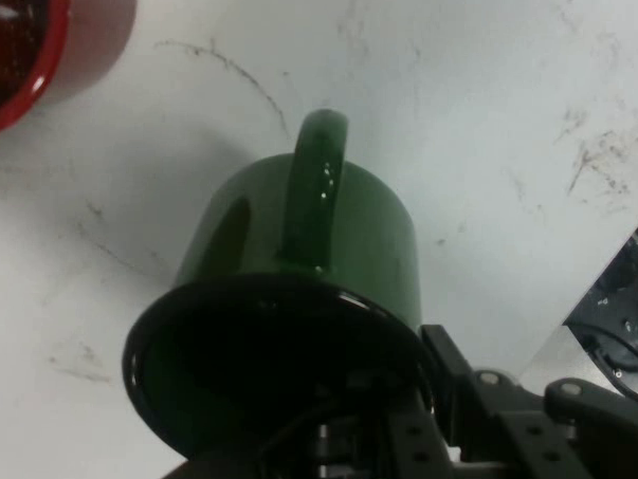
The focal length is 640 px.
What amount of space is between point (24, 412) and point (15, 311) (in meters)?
0.060

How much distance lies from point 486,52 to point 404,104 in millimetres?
39

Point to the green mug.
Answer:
(323, 236)

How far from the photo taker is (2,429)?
34.2cm

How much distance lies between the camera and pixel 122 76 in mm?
276

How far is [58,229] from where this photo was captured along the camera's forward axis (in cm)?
30.1

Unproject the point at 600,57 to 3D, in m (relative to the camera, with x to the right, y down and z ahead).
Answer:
(0.115, -0.075, 0.266)

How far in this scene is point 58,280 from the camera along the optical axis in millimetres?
310

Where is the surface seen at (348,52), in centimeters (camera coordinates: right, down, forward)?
(1.2, -7.9, 27.0)

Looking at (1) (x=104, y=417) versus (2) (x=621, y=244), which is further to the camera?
(1) (x=104, y=417)

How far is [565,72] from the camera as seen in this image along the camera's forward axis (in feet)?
0.881

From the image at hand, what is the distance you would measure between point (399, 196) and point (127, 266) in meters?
0.133

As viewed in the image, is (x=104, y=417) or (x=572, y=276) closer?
(x=572, y=276)

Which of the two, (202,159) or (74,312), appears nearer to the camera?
(202,159)

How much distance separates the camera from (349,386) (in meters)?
0.139

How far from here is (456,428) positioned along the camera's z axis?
0.141m

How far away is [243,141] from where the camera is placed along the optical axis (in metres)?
0.284

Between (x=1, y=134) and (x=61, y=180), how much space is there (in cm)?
3.2
